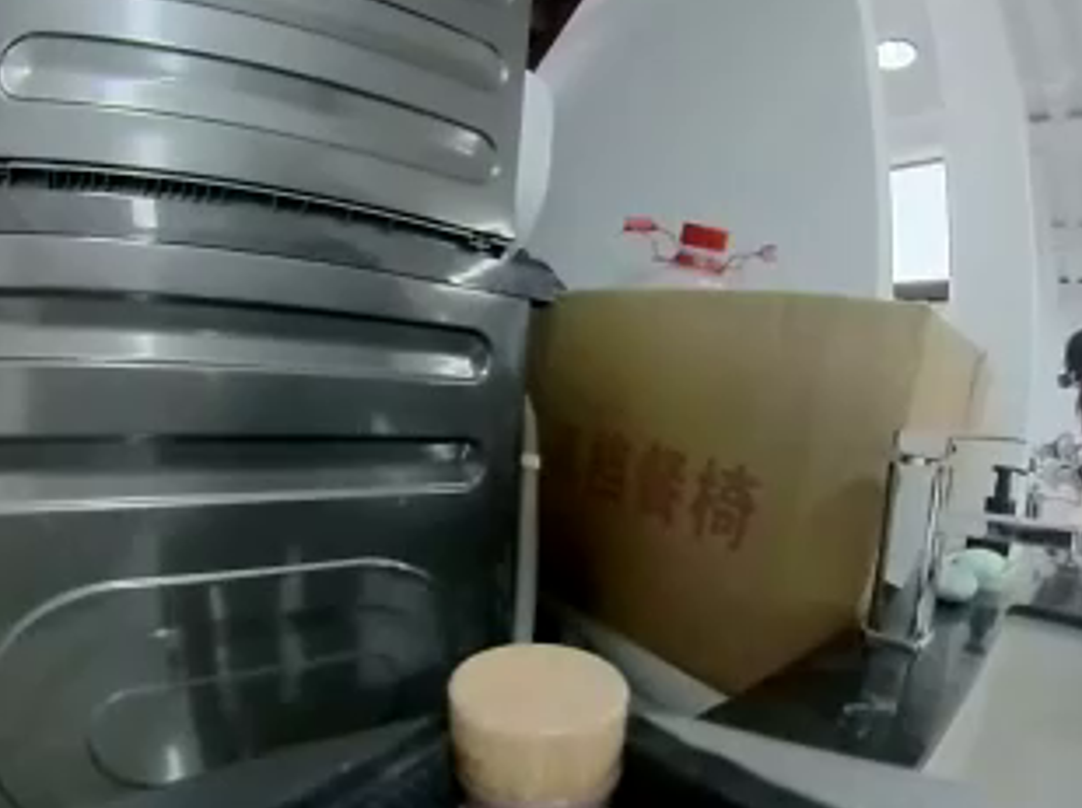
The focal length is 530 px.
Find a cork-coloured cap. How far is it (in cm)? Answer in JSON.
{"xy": [533, 711], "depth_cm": 8.8}
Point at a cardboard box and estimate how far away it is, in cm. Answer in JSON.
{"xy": [716, 431], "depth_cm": 56.2}
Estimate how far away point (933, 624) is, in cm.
40.8
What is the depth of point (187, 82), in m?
0.28
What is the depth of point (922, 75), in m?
3.65
